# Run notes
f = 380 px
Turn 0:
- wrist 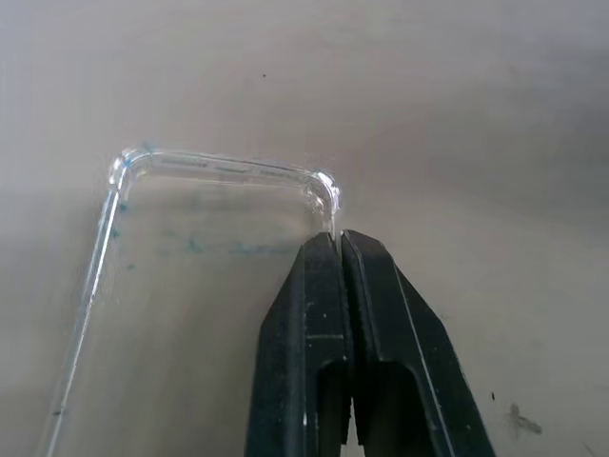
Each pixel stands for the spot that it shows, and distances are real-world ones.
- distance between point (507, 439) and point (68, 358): 10.4 centimeters.
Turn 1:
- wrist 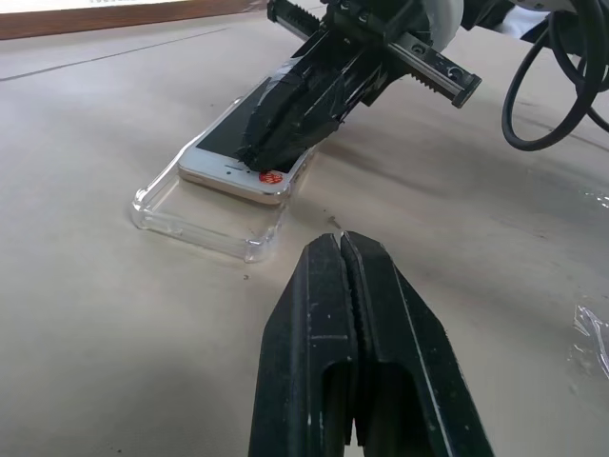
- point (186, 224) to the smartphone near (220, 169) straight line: 3.1 centimeters.
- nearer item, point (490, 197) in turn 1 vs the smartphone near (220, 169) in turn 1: The smartphone near (220, 169) in turn 1.
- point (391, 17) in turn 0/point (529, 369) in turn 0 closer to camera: Point (529, 369) in turn 0.
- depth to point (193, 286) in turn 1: 12.3 centimeters.
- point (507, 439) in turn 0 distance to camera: 8.4 centimeters.
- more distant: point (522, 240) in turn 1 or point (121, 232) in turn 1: Point (522, 240) in turn 1.
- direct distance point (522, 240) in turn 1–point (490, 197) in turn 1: 3.4 centimeters.
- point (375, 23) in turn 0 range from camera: 14.8 centimeters.
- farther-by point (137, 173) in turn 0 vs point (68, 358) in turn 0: 2.3 centimeters.
